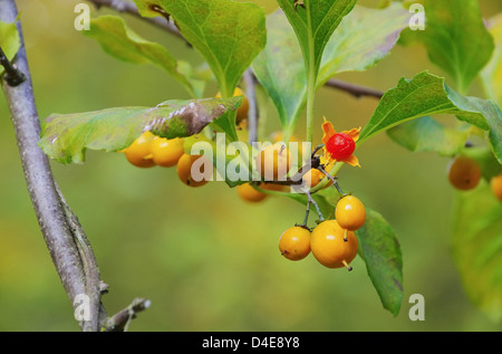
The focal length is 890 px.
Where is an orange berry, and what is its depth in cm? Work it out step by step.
Position in the image: (334, 245)
Edge pixels: (316, 227), (351, 268)
Size in pixels = √((351 − 316)² + (268 − 227)²) = 54 px
Actual size ≈ 1.0 cm
Distance from the camera = focal length × actual size ÷ size in pixels = 890 × 1.0 ÷ 54 = 16.5 cm
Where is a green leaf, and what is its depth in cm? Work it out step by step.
Position in the image: (128, 126)
Edge pixels: (39, 142), (238, 106)
Size in pixels = √((238 − 39)² + (142 − 106)²) = 202 px
Actual size ≈ 3.7 cm
Distance from the camera = focal length × actual size ÷ size in pixels = 890 × 3.7 ÷ 202 = 16.3 cm
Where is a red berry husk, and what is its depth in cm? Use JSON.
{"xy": [340, 146], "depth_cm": 17.5}
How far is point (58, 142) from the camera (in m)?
0.167
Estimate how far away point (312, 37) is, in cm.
17.9
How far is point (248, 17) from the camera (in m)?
0.183
